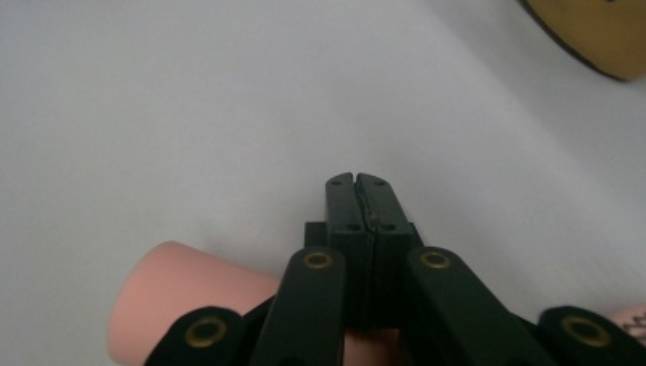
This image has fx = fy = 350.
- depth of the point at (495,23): 145 millimeters
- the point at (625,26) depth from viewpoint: 114 millimeters
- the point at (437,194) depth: 117 millimeters
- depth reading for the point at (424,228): 113 millimeters
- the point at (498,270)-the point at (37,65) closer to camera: the point at (498,270)
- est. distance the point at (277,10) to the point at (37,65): 99 millimeters
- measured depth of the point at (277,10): 149 millimeters
